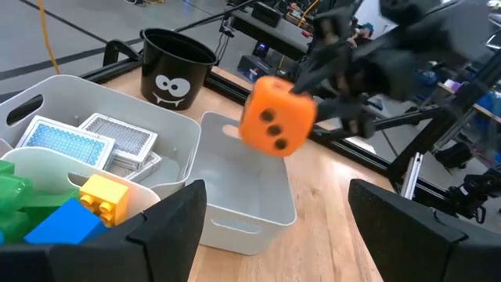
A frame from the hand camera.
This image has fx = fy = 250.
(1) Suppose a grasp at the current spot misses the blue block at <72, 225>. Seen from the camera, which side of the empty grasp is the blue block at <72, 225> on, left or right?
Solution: left
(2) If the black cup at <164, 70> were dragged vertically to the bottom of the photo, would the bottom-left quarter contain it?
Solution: yes
